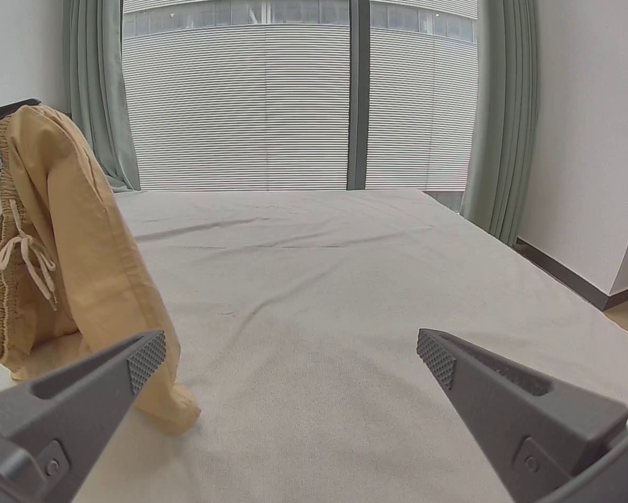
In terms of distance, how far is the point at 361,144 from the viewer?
1395 mm

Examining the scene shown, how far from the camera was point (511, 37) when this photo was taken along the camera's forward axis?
1.063m

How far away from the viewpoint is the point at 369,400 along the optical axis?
1.281ft

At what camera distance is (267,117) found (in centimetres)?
136.2

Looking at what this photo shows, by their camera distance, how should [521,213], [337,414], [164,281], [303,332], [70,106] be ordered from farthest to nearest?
1. [521,213]
2. [70,106]
3. [164,281]
4. [303,332]
5. [337,414]

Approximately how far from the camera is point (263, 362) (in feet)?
1.481

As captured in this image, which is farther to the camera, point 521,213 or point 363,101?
point 521,213

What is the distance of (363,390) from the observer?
1.329ft

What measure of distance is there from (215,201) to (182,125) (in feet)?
1.751

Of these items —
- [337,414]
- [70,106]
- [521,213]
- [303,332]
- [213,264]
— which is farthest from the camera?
[521,213]

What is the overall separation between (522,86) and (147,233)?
2.078m

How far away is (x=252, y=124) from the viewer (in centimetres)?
136.4

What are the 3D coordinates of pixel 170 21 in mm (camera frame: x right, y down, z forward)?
(-783, -1226, 1019)

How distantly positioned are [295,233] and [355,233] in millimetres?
208

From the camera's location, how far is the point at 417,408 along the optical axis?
1.219ft

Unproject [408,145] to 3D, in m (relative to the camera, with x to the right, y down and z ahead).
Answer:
(0.551, -0.586, 1.440)

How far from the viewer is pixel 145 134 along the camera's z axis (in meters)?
1.281

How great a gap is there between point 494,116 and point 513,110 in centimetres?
15.9

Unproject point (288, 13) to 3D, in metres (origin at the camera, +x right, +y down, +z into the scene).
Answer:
(-0.117, -1.268, 1.112)

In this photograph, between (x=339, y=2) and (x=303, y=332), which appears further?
(x=339, y=2)

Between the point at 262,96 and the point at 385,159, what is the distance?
0.778 meters

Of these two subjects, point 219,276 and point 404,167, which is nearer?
point 219,276

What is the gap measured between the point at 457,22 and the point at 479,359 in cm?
188.1
